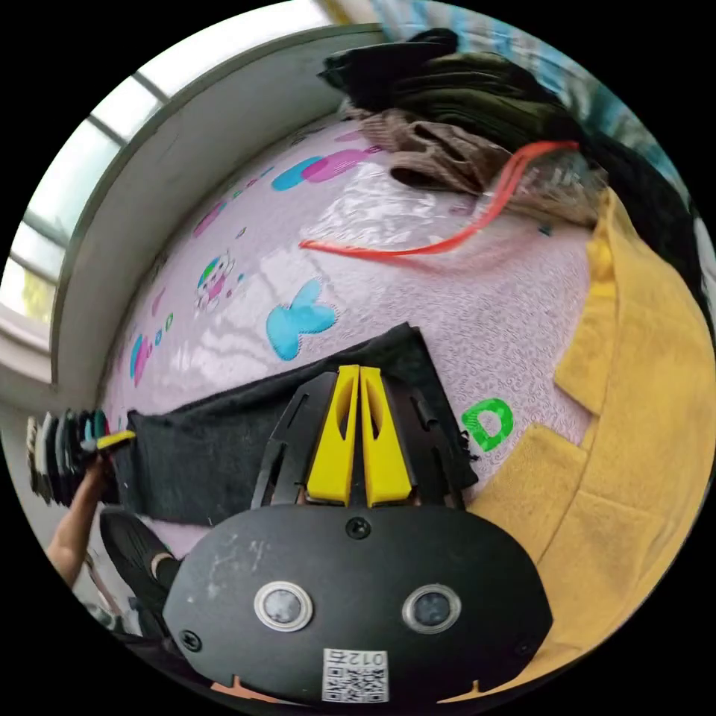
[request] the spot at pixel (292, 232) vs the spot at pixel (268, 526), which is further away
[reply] Farther: the spot at pixel (292, 232)
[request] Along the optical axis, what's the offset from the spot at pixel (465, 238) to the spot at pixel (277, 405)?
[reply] About 2.3 in further away.
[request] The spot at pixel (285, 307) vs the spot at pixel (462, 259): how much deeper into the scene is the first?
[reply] I'd say 2.4 in.
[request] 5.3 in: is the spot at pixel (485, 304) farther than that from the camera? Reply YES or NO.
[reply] YES
